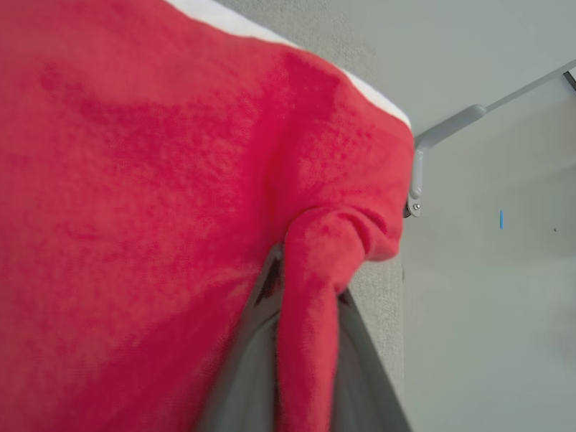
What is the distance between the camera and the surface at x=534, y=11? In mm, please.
562 millimetres
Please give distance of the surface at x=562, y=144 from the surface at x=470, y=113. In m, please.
1.916 metres
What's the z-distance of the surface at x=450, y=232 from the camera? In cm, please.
113.0 centimetres
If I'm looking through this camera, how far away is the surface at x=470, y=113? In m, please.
0.772 metres
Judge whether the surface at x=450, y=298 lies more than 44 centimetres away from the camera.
yes
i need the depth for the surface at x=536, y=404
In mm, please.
1157 millimetres
